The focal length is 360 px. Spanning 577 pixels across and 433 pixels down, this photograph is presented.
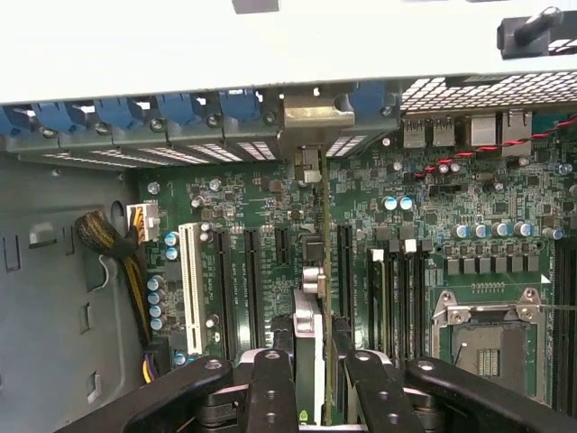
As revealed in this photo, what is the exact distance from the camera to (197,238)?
0.232m

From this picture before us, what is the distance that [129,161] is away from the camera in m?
0.186

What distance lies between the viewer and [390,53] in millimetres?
83

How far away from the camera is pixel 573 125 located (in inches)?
8.60

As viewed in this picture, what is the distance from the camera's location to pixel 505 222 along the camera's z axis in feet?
0.760

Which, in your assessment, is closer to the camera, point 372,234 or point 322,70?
point 322,70

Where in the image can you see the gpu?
[323, 262]

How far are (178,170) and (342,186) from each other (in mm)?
108

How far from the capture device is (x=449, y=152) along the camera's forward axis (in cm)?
22.7

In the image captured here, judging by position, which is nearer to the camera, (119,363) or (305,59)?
(305,59)

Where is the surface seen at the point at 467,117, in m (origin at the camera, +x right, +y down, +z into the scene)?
(0.104, -0.060, 0.204)

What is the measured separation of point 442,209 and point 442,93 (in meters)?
0.094

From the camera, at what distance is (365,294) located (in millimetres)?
238

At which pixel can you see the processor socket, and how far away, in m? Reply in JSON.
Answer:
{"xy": [481, 337], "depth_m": 0.236}

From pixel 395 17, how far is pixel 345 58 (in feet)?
0.048

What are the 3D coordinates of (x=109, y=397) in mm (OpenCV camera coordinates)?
(-103, 102, 203)

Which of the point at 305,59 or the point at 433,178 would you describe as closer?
the point at 305,59

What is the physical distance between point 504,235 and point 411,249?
6.9 centimetres

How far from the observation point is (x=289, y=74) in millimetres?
84
